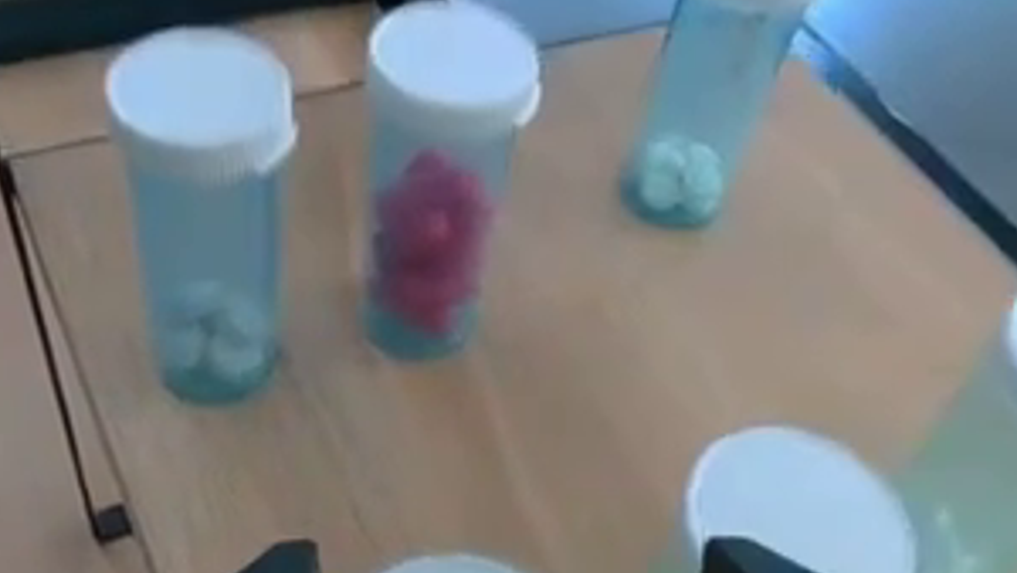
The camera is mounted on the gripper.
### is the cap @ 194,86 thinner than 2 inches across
Yes

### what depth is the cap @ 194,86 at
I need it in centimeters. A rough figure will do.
~16 centimeters

